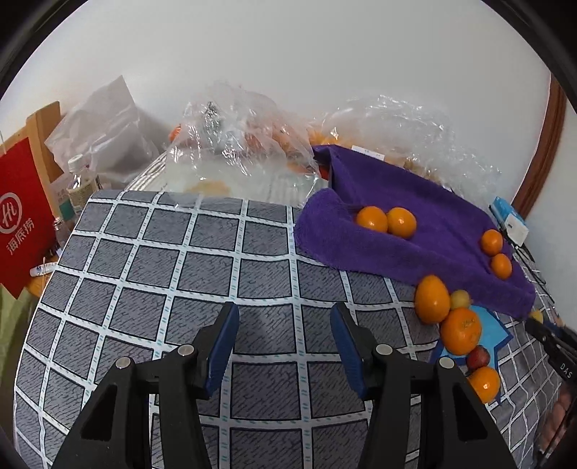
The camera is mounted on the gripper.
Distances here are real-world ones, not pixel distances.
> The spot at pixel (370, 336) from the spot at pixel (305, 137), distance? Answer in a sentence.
A string stretched from the spot at pixel (370, 336) to the spot at pixel (305, 137) would measure 26.7 centimetres.
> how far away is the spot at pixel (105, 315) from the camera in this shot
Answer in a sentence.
The range from the camera to the spot at pixel (105, 315) is 10.9 centimetres.
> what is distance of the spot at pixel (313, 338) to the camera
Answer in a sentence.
From the lens, the spot at pixel (313, 338) is about 13.3 centimetres away.
